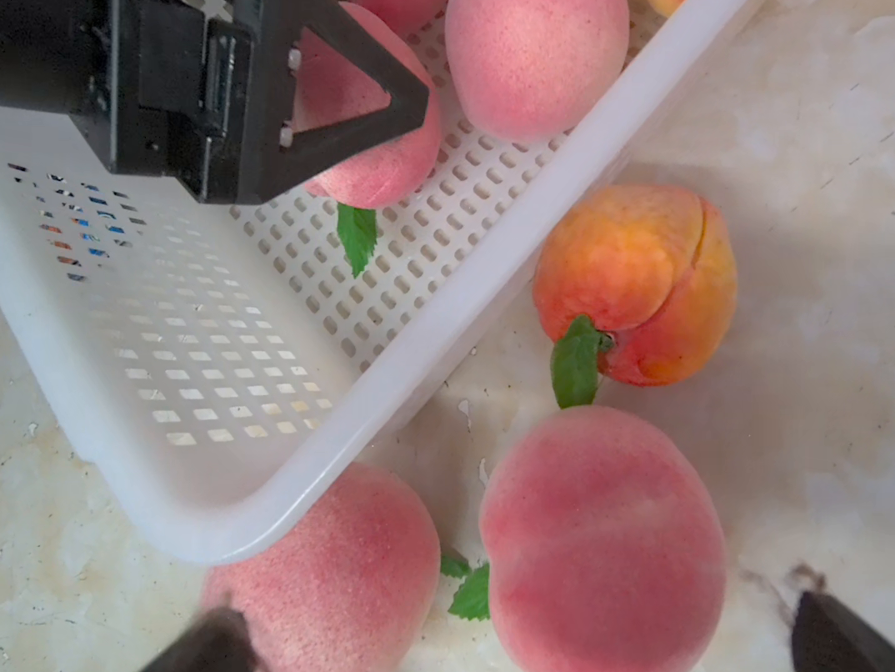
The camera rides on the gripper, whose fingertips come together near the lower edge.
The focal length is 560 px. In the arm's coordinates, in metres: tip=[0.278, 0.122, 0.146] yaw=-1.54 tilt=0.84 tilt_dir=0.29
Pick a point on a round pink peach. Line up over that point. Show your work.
Round pink peach: at (605, 560)
Going straight down, the gripper lands at: (589, 597)
Offset right in the image: about 0.005 m
Offset up in the image: about 0.009 m
Image right, in the arm's axes = (cos(yaw), sin(yaw)) = (cos(-1.54), sin(-1.54)) = (0.031, -1.000)
Image up, in the arm's axes = (-sin(yaw), cos(yaw)) = (1.000, 0.031)
Move = offset right * image right + offset up * image up = 0.005 * (0.031, -1.000) + 0.009 * (1.000, 0.031) = (0.009, -0.005) m
Goal = tip + move = (0.278, 0.122) + (0.009, -0.005) = (0.287, 0.117) m
Distance to move = sqrt(0.009^2 + (-0.005)^2) = 0.010 m
Lined up already (within 0.02 m)? 0.010 < 0.02, so yes
